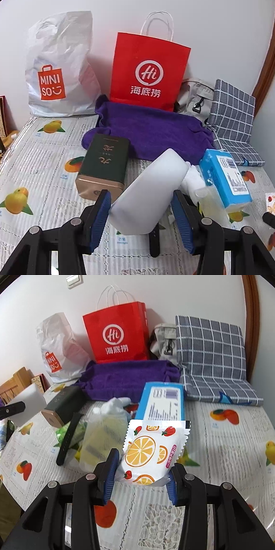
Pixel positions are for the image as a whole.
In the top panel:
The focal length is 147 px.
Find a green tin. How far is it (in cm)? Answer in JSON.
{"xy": [105, 164], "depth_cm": 24.2}
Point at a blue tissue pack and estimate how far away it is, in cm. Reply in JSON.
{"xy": [225, 178], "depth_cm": 28.2}
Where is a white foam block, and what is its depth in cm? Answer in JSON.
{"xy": [148, 193], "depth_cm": 11.0}
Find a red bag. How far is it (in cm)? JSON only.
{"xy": [148, 69], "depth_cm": 38.8}
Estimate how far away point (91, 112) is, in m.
0.436
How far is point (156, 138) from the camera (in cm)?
41.9
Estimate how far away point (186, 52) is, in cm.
35.6
